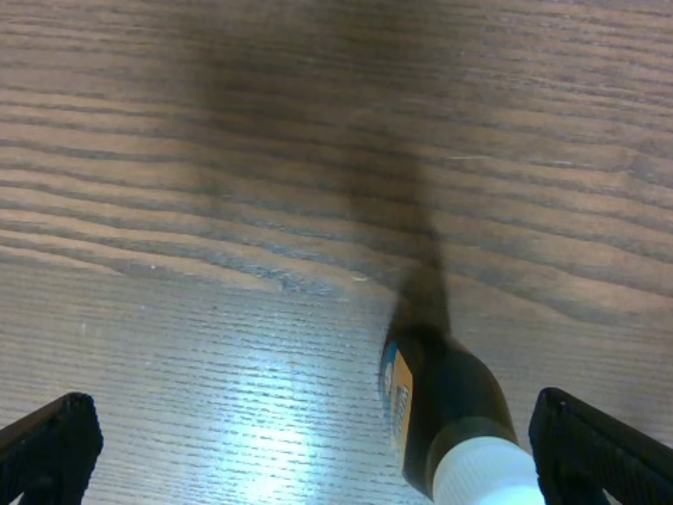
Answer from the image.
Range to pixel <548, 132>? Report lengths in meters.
Roughly 0.215 m from the viewpoint.
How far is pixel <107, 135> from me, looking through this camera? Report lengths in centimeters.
It's 20.4 cm away.
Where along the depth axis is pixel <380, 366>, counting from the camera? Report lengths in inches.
That's 8.6 in.
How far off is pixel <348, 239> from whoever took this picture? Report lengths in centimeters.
Estimated at 21.3 cm.
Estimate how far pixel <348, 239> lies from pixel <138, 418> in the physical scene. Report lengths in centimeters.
roughly 13.4 cm
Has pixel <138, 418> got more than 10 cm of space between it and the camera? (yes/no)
Yes.
